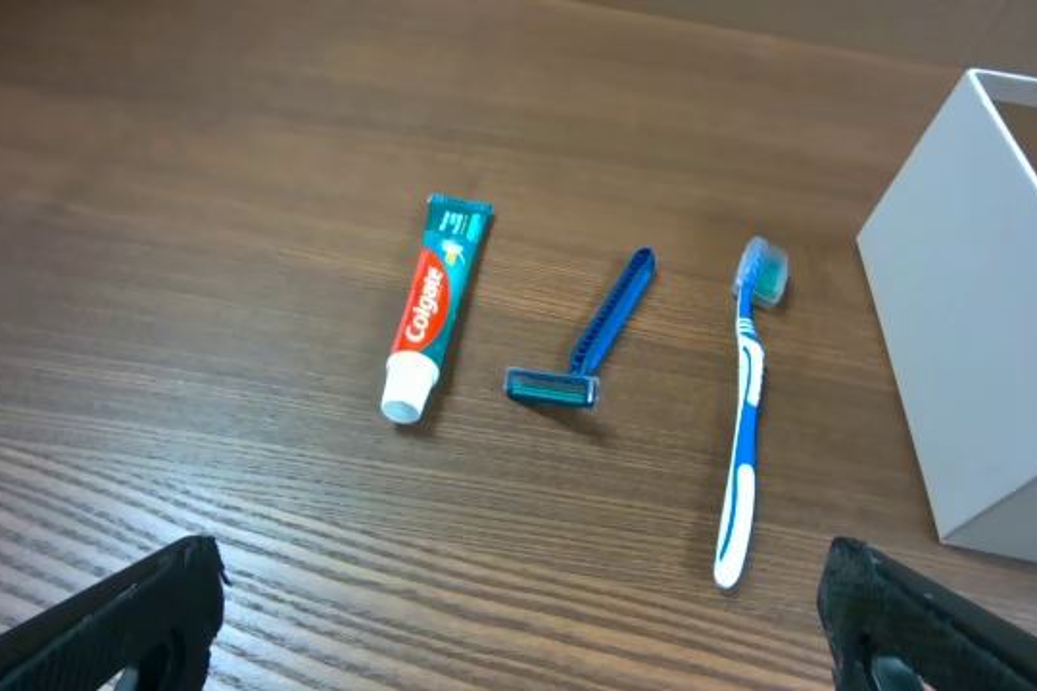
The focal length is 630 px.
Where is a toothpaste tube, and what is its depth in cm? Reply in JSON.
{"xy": [458, 219], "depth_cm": 32.1}
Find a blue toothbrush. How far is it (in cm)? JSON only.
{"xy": [761, 279], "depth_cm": 31.4}
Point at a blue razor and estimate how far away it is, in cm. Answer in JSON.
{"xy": [569, 390], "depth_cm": 25.8}
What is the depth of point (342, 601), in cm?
20.8
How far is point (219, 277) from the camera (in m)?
0.297
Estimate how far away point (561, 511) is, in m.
0.236
